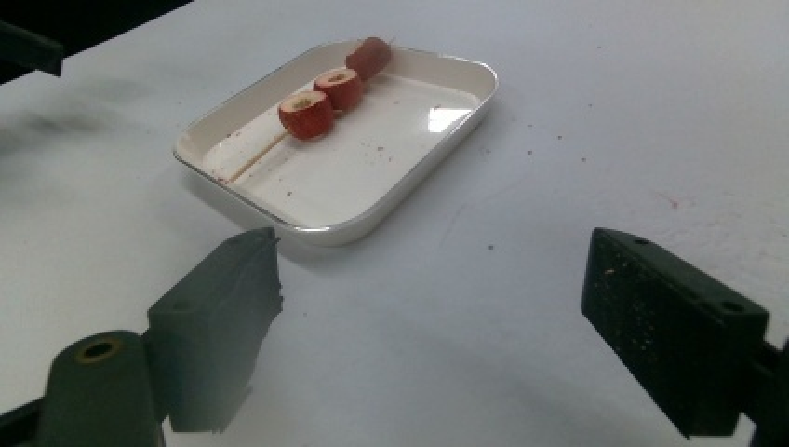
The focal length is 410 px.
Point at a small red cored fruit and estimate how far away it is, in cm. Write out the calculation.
Position in the image: (306, 107)
Endpoints: (280, 115), (332, 115)
Span in the image = 332 - 280 = 52 px
True span ~ 2.9 cm
Distance = focal length * true span / span in the image = 410 * 2.9 / 52 = 22.9 cm
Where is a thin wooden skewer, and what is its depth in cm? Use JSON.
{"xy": [280, 136], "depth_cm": 24.3}
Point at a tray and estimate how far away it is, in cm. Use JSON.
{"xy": [326, 183], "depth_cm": 20.8}
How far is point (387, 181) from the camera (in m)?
0.20
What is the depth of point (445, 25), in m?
0.32
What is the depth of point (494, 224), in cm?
17.3
